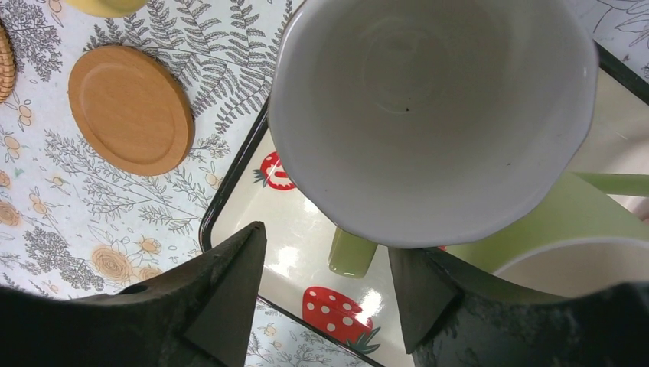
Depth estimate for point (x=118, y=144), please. 24.0 centimetres
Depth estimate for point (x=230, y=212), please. 24.9 centimetres
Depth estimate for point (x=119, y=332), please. 4.9 centimetres
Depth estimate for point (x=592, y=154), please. 19.0 centimetres
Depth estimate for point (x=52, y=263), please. 32.2 centimetres
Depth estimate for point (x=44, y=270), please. 32.9 centimetres
